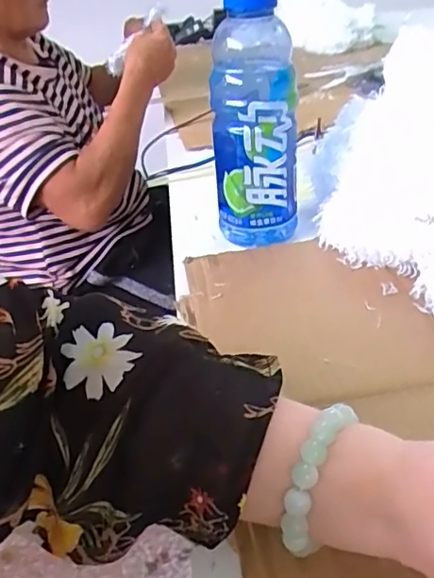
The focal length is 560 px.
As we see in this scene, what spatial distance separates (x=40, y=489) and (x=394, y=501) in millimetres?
176

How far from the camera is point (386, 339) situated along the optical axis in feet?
1.221

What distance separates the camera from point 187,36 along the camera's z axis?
1594 millimetres

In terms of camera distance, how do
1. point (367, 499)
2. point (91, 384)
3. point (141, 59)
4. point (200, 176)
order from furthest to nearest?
point (141, 59) → point (200, 176) → point (91, 384) → point (367, 499)

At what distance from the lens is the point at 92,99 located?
3.742 ft

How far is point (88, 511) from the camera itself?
249mm

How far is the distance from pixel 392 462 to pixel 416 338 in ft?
0.586

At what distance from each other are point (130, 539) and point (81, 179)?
0.652 m

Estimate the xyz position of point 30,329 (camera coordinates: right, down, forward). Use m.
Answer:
(-0.080, 0.017, 0.241)

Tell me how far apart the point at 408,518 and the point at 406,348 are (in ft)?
0.611

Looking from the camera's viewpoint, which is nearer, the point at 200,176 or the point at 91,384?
the point at 91,384

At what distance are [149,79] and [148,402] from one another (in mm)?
760

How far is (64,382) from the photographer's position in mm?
246

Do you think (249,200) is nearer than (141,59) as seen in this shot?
Yes

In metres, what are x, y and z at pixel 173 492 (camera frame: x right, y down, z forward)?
(-0.018, 0.083, 0.229)

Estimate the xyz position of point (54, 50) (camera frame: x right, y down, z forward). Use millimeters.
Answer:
(-321, -471, 1100)

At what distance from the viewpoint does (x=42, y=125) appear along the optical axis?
0.838 m

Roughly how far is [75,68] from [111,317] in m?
1.049

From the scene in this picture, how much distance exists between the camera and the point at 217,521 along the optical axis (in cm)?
22.9

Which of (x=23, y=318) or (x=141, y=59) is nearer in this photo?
(x=23, y=318)

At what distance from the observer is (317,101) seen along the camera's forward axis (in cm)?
91.9

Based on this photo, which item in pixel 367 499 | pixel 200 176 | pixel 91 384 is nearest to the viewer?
pixel 367 499

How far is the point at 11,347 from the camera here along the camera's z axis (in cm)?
23.0
